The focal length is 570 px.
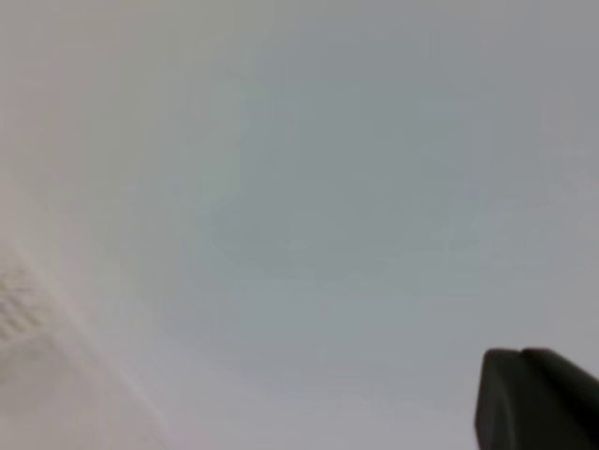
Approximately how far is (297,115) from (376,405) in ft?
0.890

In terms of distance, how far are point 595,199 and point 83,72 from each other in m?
0.495

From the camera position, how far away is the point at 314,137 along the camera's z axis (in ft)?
1.652

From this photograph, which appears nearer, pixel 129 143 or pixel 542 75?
pixel 542 75

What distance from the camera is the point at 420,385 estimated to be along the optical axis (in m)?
0.504

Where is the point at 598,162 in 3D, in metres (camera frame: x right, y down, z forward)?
(0.235, -0.060, 0.436)

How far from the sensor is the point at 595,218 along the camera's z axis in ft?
1.454

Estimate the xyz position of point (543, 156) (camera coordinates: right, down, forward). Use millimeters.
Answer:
(198, -67, 449)

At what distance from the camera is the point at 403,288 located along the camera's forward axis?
0.496 meters

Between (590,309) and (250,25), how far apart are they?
371 millimetres

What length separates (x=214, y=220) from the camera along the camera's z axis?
0.542 m

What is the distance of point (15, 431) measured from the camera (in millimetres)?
444

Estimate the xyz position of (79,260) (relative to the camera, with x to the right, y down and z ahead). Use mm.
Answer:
(-224, 20, 610)

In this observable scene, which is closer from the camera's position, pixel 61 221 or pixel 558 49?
pixel 558 49

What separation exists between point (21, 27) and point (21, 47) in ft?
0.068

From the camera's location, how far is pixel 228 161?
528 mm

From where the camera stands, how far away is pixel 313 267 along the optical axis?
0.518 meters

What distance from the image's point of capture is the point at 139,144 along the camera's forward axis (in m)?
0.577

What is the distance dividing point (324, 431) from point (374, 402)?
2.44 inches

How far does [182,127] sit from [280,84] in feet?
0.362

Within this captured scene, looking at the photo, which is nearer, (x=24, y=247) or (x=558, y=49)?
(x=558, y=49)
